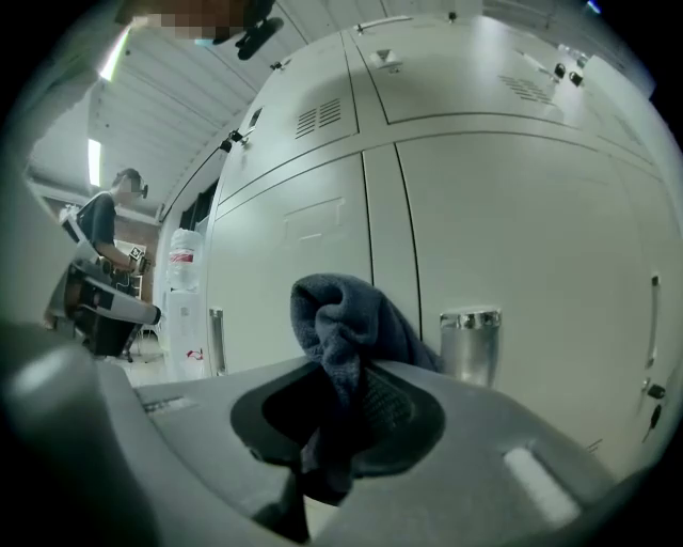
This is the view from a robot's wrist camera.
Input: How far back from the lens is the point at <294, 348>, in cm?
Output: 13.7
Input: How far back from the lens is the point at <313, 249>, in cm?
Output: 14.0
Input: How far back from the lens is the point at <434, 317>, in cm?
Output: 9.7
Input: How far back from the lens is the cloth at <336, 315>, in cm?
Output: 9.5
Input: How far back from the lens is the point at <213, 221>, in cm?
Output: 23.5
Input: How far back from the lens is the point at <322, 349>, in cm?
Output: 9.4
